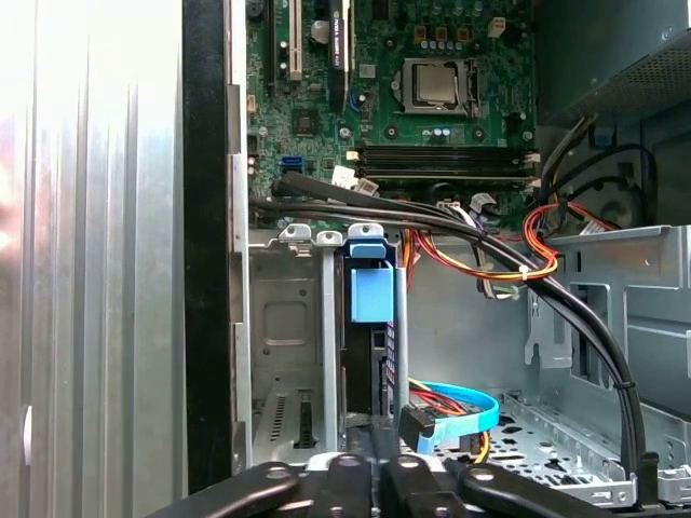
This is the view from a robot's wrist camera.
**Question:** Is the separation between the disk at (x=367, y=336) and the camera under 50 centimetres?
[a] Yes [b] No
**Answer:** [a] Yes

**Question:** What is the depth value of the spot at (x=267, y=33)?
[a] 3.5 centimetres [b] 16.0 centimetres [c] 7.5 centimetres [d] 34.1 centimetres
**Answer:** [d] 34.1 centimetres

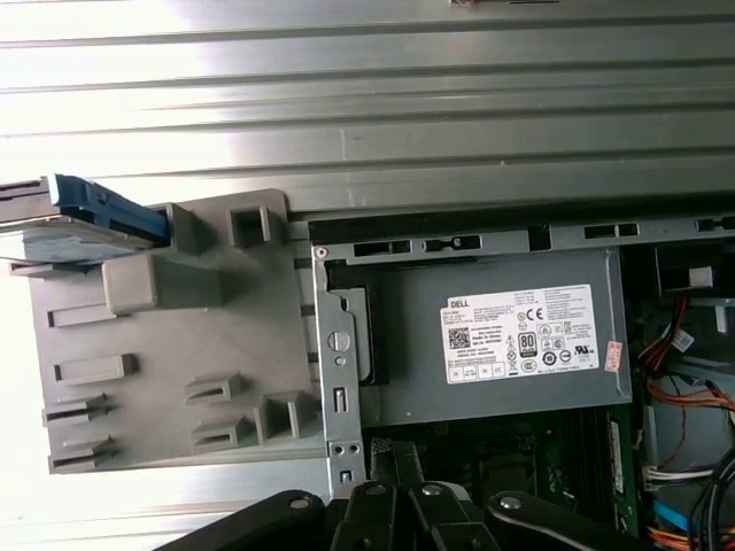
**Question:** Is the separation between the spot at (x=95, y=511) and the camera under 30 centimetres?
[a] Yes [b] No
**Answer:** [b] No

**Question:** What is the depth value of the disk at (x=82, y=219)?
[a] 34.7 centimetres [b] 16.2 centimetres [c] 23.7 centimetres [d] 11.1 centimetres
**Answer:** [c] 23.7 centimetres

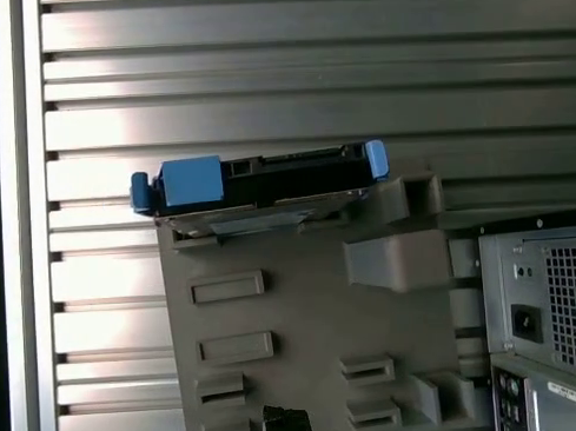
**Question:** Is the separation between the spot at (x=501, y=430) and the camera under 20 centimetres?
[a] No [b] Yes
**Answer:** [a] No

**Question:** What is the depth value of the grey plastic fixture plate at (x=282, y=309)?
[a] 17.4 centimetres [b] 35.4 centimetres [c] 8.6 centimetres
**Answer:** [b] 35.4 centimetres

